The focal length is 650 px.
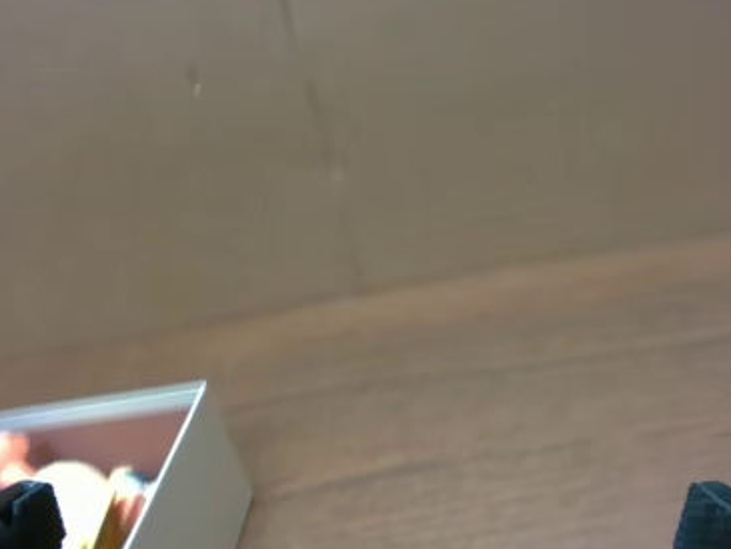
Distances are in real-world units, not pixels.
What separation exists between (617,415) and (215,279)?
407 mm

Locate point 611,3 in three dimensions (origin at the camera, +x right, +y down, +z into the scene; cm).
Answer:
(19.5, -21.5, 51.5)

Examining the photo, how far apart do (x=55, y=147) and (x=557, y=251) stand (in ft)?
1.592

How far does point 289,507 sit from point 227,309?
29.7 cm

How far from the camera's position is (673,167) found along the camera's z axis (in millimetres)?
568

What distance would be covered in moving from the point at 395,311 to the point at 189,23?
31.4cm

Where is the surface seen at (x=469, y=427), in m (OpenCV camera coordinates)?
(0.072, 0.106, 0.447)

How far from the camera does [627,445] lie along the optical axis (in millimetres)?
397

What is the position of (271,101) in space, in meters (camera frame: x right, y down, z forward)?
(-0.083, -0.153, 0.576)

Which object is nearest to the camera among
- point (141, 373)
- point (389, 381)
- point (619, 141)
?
point (389, 381)

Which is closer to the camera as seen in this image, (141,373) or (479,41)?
(479,41)

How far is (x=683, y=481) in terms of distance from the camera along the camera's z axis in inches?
14.29

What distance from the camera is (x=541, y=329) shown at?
0.533 m

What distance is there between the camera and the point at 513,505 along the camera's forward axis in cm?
37.7

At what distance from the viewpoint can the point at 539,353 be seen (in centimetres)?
50.5

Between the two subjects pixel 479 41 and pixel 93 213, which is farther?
pixel 93 213

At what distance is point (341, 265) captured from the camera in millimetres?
643

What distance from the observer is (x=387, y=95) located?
1.851ft

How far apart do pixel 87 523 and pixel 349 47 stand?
40.8cm

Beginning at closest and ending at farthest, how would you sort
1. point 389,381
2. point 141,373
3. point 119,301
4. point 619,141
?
point 389,381 → point 619,141 → point 141,373 → point 119,301

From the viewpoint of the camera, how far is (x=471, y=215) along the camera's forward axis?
0.607m

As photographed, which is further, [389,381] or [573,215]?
[573,215]

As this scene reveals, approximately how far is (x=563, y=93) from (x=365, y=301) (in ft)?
0.870
